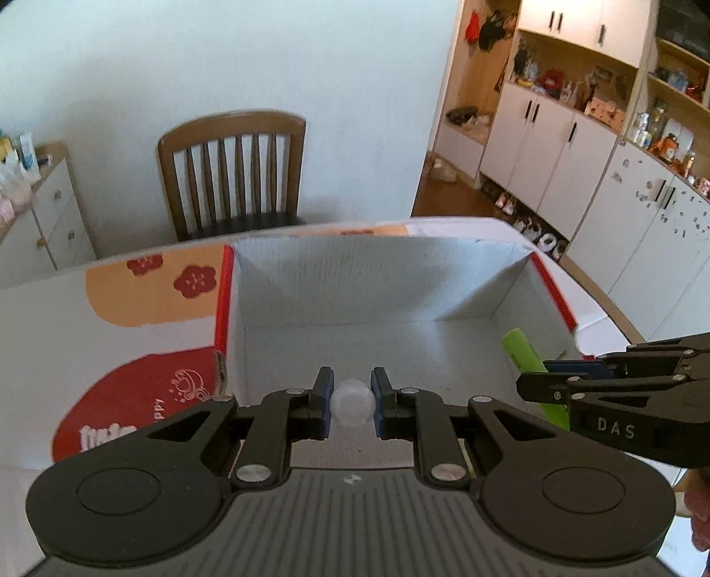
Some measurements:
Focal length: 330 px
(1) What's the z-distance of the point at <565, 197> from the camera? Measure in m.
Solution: About 1.75 metres
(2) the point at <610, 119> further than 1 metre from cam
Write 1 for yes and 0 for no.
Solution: 1
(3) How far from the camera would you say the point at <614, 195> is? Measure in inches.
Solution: About 55 inches
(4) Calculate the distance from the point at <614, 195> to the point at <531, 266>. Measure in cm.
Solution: About 184 centimetres
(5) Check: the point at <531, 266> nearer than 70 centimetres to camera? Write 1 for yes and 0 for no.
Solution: 1
